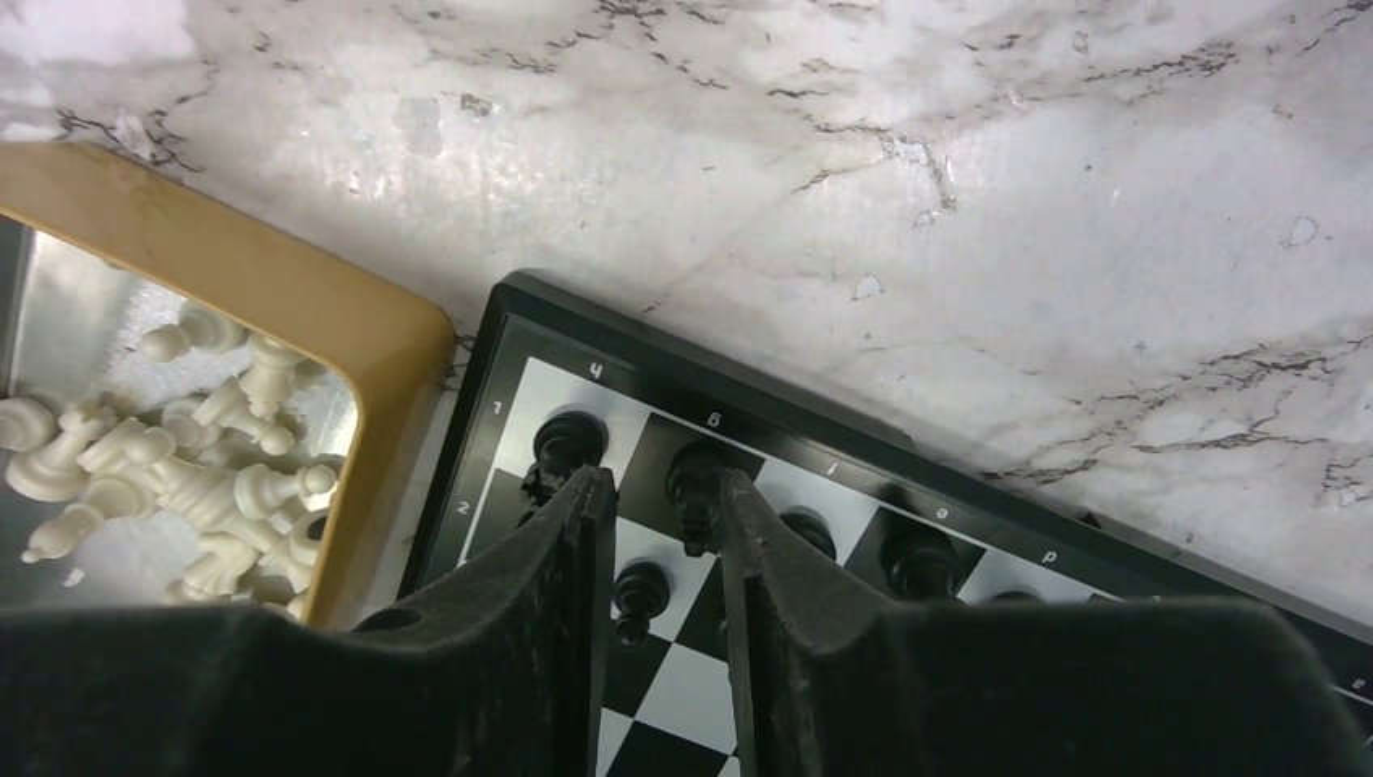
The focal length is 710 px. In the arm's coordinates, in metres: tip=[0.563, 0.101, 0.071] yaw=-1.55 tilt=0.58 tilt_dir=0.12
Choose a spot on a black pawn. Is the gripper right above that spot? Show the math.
Black pawn: at (641, 583)
Where the gripper would land: (678, 434)
Error right in the picture ~ -0.011 m
Error up in the picture ~ -0.041 m
Picture right, in the arm's axes = (cos(yaw), sin(yaw)) = (cos(-1.55), sin(-1.55)) = (0.021, -1.000)
Picture up, in the arm's axes = (-sin(yaw), cos(yaw)) = (1.000, 0.021)
Move = error right * picture right + error up * picture up = -0.011 * (0.021, -1.000) + (-0.041) * (1.000, 0.021) = (-0.041, 0.010) m
Target = tip + move = (0.563, 0.101) + (-0.041, 0.010) = (0.522, 0.111) m
Distance to move = sqrt((-0.041)**2 + 0.010**2) = 0.042 m
Lined up (within 0.02 m)? 0.042 >= 0.02, so no
